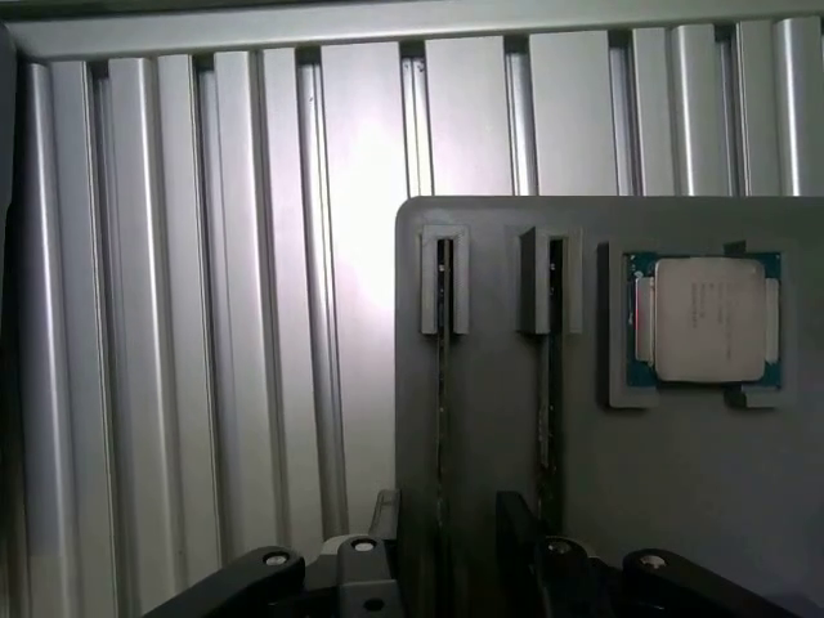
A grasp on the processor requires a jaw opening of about 51 millimetres.
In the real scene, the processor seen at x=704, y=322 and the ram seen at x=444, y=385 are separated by 90 millimetres, point to point.
